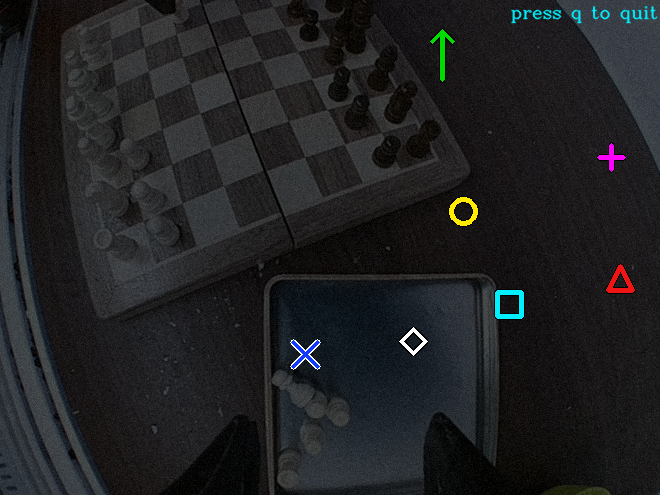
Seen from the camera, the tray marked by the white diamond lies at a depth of 9.5 in.
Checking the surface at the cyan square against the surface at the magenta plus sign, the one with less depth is the surface at the cyan square.
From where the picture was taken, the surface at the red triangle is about 11.1 in away.
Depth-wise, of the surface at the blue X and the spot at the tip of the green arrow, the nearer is the surface at the blue X.
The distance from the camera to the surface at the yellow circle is 10.5 in.
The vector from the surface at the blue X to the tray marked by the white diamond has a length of 3.0 in.
